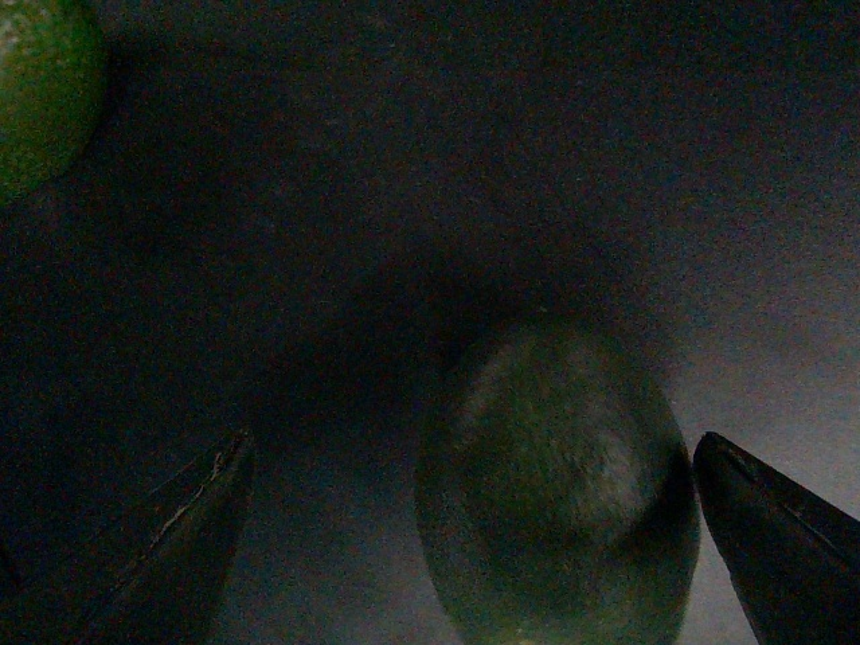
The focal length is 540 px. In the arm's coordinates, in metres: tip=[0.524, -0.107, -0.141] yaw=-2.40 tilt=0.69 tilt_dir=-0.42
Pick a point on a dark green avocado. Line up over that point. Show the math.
Dark green avocado: pixel (558, 485)
Going straight down, the gripper lands at: (472, 448)
Error right in the image ≈ 0.016 m
Error up in the image ≈ -0.004 m
Image right, in the arm's axes = (cos(yaw), sin(yaw)) = (cos(-2.40), sin(-2.40)) = (-0.737, -0.675)
Image up, in the arm's axes = (-sin(yaw), cos(yaw)) = (0.675, -0.737)
Move = error right * image right + error up * image up = 0.016 * (-0.737, -0.675) + (-0.004) * (0.675, -0.737) = (-0.014, -0.008) m
Target = tip + move = (0.524, -0.107) + (-0.014, -0.008) = (0.510, -0.115) m
Length of the move = sqrt((-0.014)^2 + (-0.008)^2) = 0.016 m
Lined up before moving (within 0.02 m)? 0.016 < 0.02, so yes
